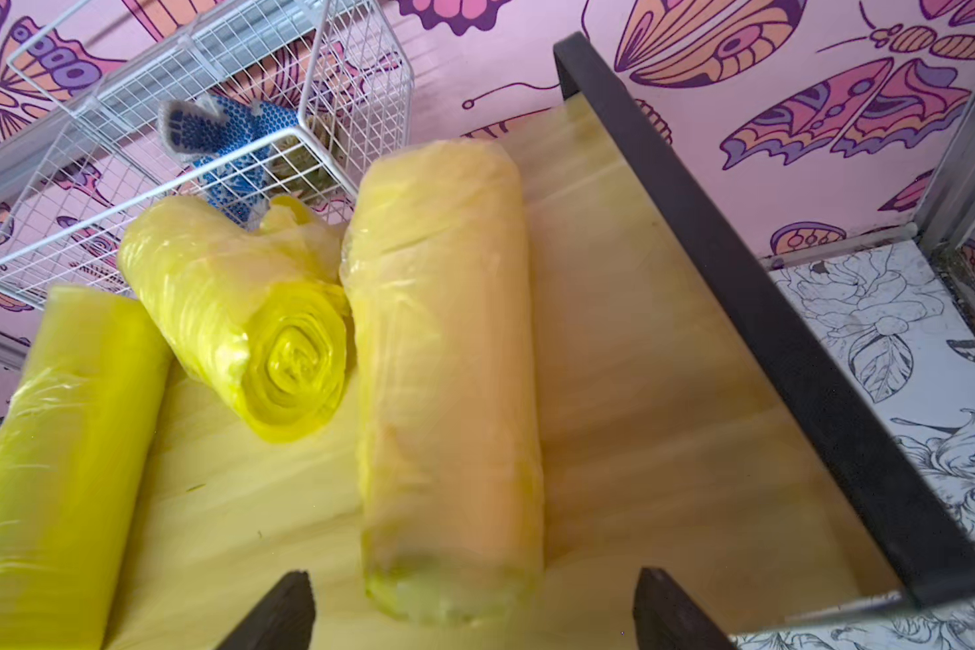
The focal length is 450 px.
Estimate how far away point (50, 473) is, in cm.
15.9
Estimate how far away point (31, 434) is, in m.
0.17
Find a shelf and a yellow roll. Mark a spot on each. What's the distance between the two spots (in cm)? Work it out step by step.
Shelf: pixel (639, 365), depth ≈ 13.4 cm
Yellow roll: pixel (451, 400), depth ≈ 11.8 cm
Offset across the image ≈ 5.6 cm
Depth offset = 13.4 − 11.8 = 1.6 cm
Distance = √(offset across the image² + depth offset²) = √(5.6² + 1.6²) = 5.8 cm
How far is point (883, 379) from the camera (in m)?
0.40
